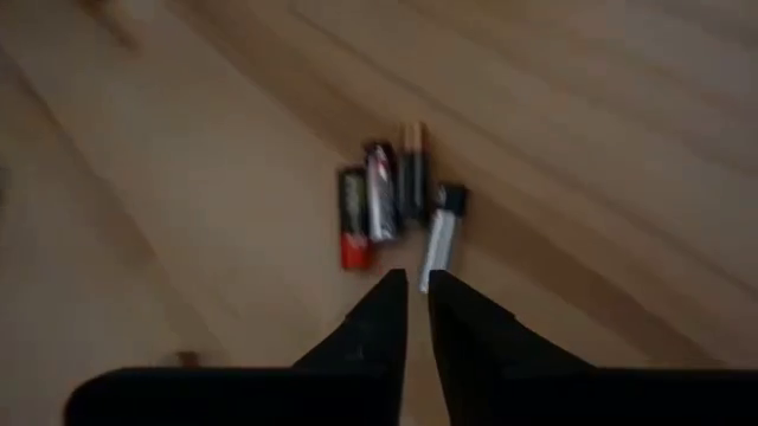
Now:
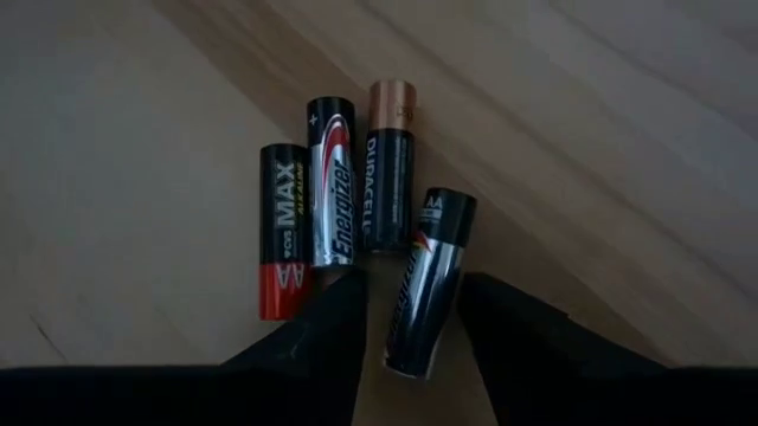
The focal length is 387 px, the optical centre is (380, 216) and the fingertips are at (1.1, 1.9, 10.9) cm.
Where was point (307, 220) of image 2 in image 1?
[366, 210]
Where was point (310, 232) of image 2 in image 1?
[367, 216]
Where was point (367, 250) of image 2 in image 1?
[402, 223]
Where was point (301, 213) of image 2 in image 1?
[362, 206]
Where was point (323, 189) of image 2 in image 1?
[374, 192]
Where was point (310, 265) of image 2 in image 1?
[368, 235]
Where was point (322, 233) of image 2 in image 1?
[374, 217]
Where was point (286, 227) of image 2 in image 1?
[353, 214]
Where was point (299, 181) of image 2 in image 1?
[360, 188]
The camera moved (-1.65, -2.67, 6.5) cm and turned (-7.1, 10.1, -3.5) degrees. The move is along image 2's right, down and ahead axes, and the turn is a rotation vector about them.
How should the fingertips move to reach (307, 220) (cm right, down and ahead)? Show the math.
Match in image 1: (366, 210)
Lens distortion: small
Corrected for the turn = (366, 210) rotated by (7.1, -10.1, 3.5) degrees = (298, 158)
Shift in y = 158 - 220 = -62 px
Pixels from centre = 158 - 216 = -58 px
Depth = (focal length * move down - pixels from centre * move ahead) / shift = (387 * (-2.67) - (-58) * 6.5) / (-62) = (-1033.29 - (-377)) / (-62) = -656.29 / (-62) = 10.6 cm
Right of the camera = (x - centre x) * depth / focal length = (307 - 380) * 10.6 / 387 = -2.0 cm
Down from the camera = (y - centre y) * depth / focal length = (220 - 216) * 10.6 / 387 = 0.1 cm
Offset = (right, down, depth) - fingertips = (-2.0, 0.1, 10.6) - (1.1, 1.9, 10.9) = (-3.1, -1.8, -0.3) cm
Would closing now pinch that exact spot? maybe
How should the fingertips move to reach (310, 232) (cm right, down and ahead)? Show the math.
Match in image 1: (367, 216)
Lens distortion: small
Corrected for the turn = (367, 216) rotated by (7.1, -10.1, 3.5) degrees = (299, 164)
Shift in y = 164 - 232 = -68 px
Pixels from centre = 164 - 216 = -52 px
Depth = (focal length * move down - pixels from centre * move ahead) / shift = (387 * (-2.67) - (-52) * 6.5) / (-68) = (-1033.29 - (-338)) / (-68) = -695.29 / (-68) = 10.2 cm
Right of the camera = (x - centre x) * depth / focal length = (310 - 380) * 10.2 / 387 = -1.8 cm
Down from the camera = (y - centre y) * depth / focal length = (232 - 216) * 10.2 / 387 = 0.4 cm
Offset = (right, down, depth) - fingertips = (-1.8, 0.4, 10.2) - (1.1, 1.9, 10.9) = (-2.9, -1.5, -0.7) cm
Would closing now pinch that exact spot? maybe
